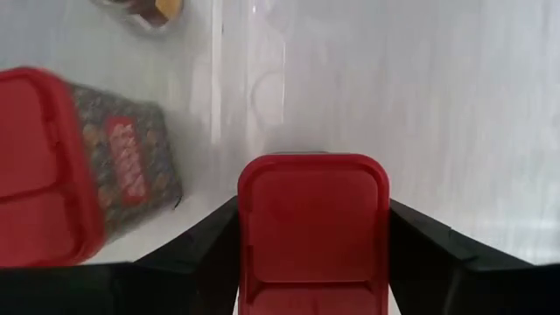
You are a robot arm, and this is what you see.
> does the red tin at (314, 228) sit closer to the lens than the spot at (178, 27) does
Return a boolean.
True
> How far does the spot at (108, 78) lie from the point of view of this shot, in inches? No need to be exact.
Approximately 7 inches.
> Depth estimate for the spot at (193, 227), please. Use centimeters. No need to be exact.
Looks like 8 centimeters.
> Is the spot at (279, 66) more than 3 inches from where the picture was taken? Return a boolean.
True
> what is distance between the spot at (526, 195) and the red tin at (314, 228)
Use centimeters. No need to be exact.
Somewhere around 16 centimeters.
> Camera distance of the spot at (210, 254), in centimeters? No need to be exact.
About 7 centimeters.
